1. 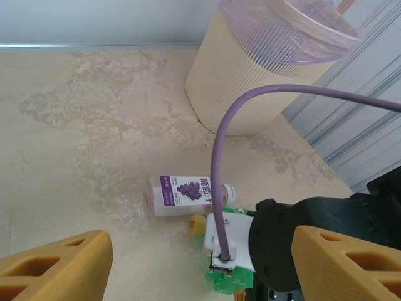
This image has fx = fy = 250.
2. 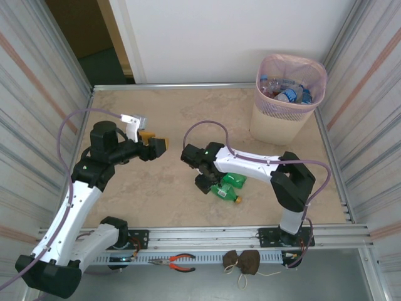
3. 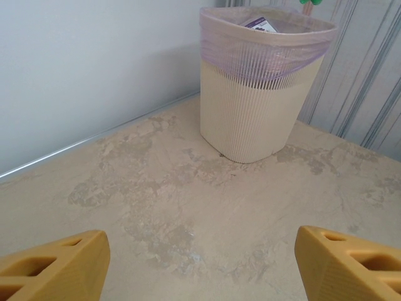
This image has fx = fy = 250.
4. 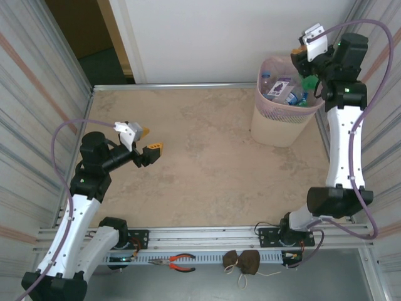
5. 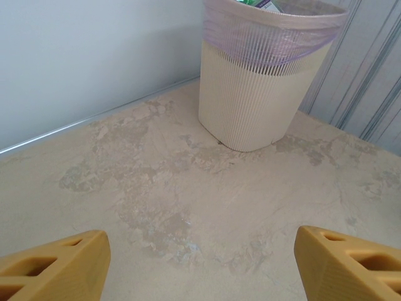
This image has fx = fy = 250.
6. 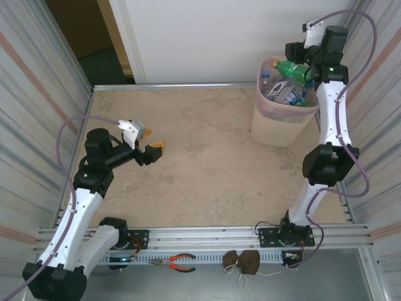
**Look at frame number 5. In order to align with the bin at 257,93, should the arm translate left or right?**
Right

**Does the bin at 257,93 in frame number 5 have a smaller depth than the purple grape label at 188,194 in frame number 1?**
Nope

